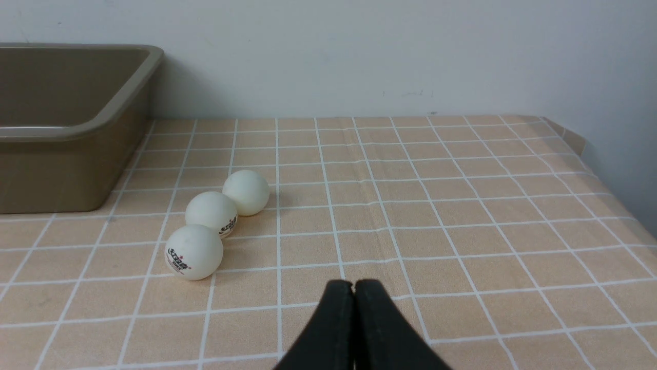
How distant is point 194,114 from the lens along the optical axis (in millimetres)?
582

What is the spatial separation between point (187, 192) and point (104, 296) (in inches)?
5.36

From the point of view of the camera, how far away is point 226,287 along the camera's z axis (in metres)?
0.342

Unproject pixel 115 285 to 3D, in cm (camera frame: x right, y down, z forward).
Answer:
(-16.2, 6.7, 34.1)

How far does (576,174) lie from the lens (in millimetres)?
494

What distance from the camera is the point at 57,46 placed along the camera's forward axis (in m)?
0.507

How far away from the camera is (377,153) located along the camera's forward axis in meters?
0.521

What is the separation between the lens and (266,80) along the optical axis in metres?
0.565

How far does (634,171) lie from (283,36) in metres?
0.542

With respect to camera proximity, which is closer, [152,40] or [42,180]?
[42,180]

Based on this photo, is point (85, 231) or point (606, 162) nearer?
point (85, 231)

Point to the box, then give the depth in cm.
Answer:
(77, 129), 34.4 cm

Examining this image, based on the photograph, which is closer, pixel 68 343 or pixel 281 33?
pixel 68 343

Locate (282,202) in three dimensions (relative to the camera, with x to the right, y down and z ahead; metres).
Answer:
(-0.053, 0.009, 0.435)

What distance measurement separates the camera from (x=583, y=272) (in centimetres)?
36.7

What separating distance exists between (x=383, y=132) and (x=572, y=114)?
0.267 meters

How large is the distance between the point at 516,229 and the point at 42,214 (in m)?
0.414

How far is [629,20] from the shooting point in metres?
0.561
